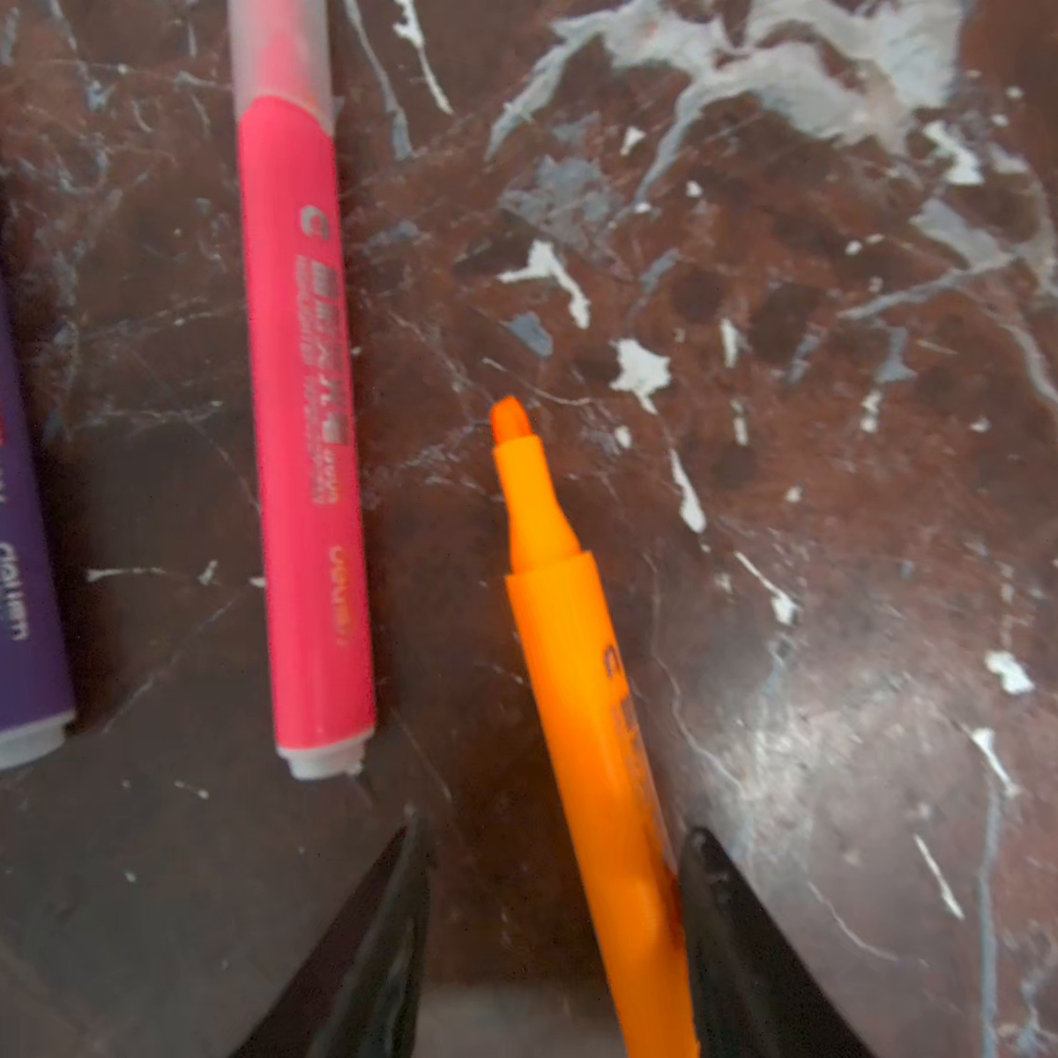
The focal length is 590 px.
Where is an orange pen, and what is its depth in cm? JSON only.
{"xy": [559, 604], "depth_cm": 9.4}
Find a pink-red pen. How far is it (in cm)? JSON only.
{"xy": [283, 82], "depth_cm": 9.5}
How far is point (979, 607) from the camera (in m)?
0.10
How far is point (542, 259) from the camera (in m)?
0.10
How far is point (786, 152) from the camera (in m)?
0.10
